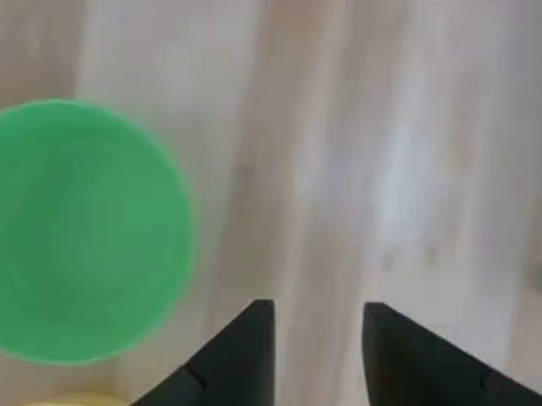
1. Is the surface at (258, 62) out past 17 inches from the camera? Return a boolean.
False
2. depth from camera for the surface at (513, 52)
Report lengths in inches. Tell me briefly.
Roughly 11.6 inches.
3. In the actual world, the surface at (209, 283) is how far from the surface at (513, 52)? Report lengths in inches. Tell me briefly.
~8.3 inches
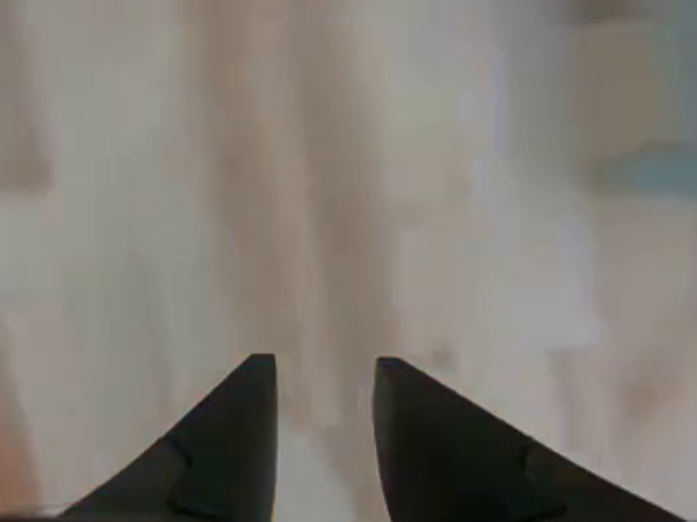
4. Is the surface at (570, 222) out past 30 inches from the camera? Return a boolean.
False
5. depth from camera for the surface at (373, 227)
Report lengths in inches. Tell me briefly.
Roughly 13.4 inches.
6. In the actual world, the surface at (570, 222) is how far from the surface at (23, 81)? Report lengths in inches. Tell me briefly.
~11.6 inches
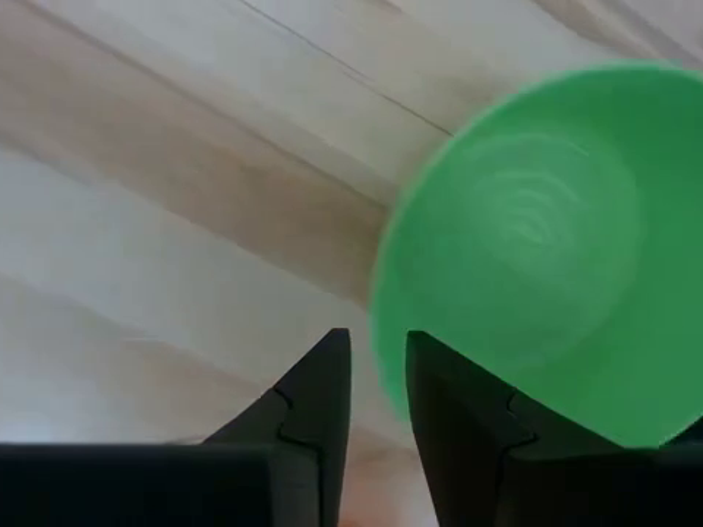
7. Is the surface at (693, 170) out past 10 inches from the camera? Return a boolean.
False
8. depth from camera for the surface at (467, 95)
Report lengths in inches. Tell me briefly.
Roughly 6.2 inches.
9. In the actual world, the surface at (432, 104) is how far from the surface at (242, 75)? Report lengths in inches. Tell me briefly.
~2.5 inches
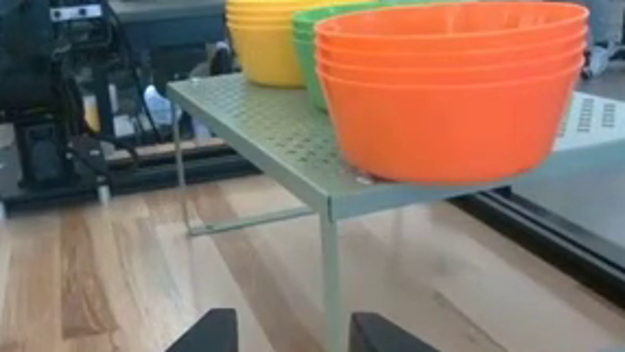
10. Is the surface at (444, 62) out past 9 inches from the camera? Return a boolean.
True
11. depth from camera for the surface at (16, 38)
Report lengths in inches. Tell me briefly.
Roughly 21.6 inches.
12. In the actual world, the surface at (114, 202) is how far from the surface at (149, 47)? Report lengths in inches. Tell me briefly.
~21.5 inches
